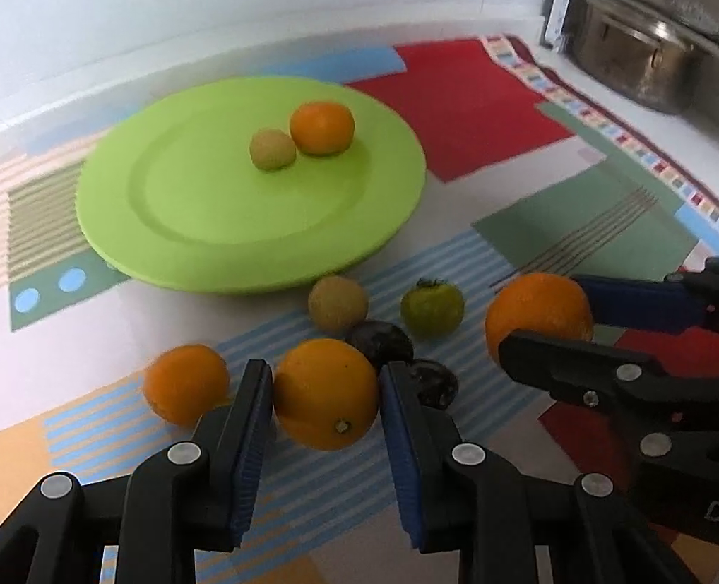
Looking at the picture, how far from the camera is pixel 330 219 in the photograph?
232 millimetres

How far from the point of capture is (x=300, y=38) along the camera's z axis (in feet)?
1.078

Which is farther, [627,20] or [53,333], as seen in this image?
[627,20]

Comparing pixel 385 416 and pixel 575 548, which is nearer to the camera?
pixel 575 548

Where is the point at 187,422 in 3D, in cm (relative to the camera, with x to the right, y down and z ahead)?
(-6.7, 5.3, 15.6)

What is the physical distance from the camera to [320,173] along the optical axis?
26.2cm

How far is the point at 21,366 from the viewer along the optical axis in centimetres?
16.5

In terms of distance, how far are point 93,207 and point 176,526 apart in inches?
8.36

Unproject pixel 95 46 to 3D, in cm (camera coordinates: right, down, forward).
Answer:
(-19.6, -18.3, 24.3)

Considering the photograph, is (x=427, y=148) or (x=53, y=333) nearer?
(x=53, y=333)

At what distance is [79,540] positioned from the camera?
5.7 cm

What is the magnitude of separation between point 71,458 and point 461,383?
0.174 m

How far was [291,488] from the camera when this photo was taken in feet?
0.503

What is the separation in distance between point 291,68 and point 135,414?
307mm

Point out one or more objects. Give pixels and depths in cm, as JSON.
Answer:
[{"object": "green plate", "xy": [188, 222], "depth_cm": 22.7}, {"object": "bigger orange", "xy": [539, 314], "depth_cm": 13.9}, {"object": "small yellow-green fruit", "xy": [272, 150], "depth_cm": 24.8}, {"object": "green persimmon", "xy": [431, 308], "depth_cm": 18.7}, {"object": "tan fruit", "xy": [337, 303], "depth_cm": 18.4}]

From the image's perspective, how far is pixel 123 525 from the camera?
0.187 feet

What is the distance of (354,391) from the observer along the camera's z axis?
0.401 feet

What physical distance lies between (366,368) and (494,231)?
156 millimetres
